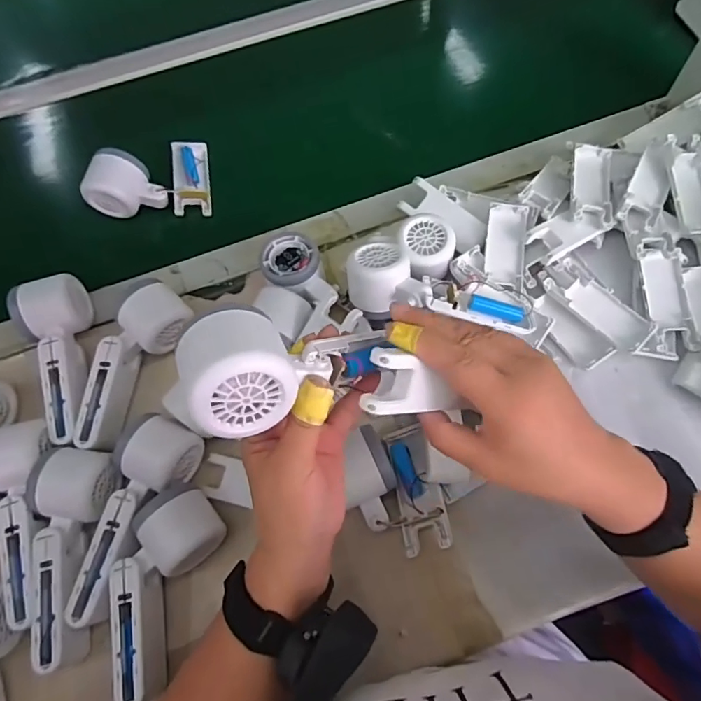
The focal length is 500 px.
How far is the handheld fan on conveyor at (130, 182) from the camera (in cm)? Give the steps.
Endpoints: (79, 184), (210, 181)
Actual span ≈ 14.7 cm
Span in the image = √((210 - 79)² + (184 - 181)²) = 131 px
Distance = focal length × actual span / span in the image = 500 × 14.7 / 131 = 56.1 cm
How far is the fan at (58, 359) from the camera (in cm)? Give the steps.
Endpoints: (20, 284), (71, 442)
Actual span ≈ 15.4 cm
Span in the image = √((71 - 20)² + (442 - 284)²) = 166 px
Distance = focal length × actual span / span in the image = 500 × 15.4 / 166 = 46.4 cm
